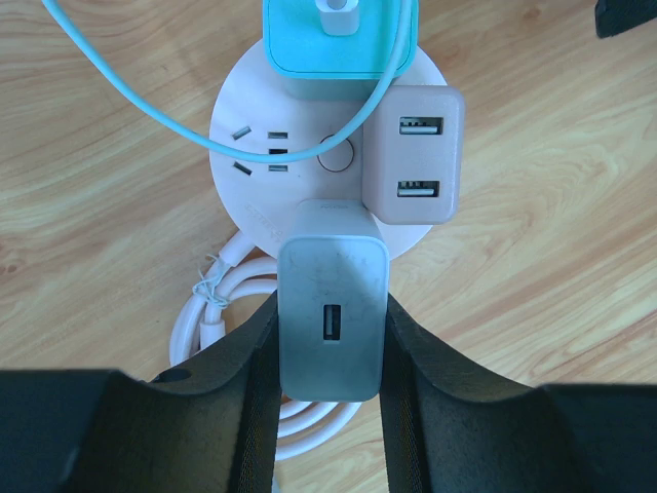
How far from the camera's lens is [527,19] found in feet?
0.637

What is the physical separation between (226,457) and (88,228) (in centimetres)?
15.9

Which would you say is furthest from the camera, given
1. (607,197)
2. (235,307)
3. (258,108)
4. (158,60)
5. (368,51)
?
(607,197)

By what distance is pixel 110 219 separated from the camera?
0.184 meters

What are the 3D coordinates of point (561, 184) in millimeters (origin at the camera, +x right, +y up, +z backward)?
(123, 36, -217)

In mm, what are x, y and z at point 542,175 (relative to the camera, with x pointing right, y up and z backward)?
(111, 40, -214)

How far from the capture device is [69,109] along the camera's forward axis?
171mm

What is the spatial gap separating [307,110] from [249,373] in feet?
0.332

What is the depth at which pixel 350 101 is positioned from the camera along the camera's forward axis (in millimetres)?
143

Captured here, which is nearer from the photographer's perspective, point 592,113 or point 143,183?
point 143,183

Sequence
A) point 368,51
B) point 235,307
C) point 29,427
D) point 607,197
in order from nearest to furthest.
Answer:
point 29,427 → point 368,51 → point 235,307 → point 607,197

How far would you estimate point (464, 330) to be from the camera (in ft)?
0.745

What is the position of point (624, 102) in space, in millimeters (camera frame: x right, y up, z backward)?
(155, 79, -212)

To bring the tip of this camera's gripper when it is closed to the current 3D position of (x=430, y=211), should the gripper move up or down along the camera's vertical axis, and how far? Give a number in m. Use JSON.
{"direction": "up", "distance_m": 0.032}

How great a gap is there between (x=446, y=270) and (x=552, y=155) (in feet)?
0.274

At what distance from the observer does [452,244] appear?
214 mm

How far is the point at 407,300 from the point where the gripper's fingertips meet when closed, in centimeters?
7.9

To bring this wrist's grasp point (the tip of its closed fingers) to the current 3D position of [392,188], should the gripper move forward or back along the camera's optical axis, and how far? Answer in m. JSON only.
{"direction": "back", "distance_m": 0.033}

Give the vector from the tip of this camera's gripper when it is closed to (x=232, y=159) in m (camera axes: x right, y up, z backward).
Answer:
(-0.038, 0.055, -0.004)

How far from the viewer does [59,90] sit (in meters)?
0.169

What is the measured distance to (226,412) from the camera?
63 mm

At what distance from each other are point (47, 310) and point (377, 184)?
172 mm

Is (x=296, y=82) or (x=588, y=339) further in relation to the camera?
(x=588, y=339)

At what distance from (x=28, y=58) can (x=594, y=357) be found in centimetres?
33.5

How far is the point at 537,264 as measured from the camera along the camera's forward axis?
22.5 cm

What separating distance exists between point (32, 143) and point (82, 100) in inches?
1.14

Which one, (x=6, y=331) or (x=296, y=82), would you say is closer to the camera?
(x=296, y=82)
